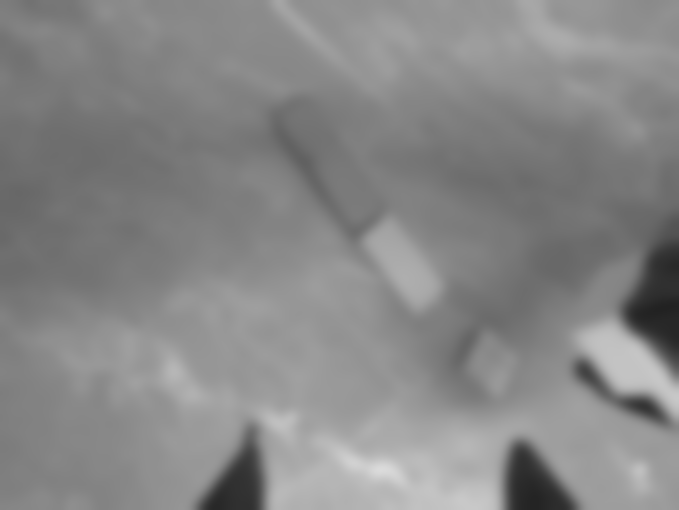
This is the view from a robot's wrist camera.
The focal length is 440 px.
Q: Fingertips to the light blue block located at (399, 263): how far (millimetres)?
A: 192 millimeters.
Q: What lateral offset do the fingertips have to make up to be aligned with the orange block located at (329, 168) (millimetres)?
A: 40 millimeters left.
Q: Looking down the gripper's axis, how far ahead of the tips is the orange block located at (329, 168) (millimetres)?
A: 210 millimeters.
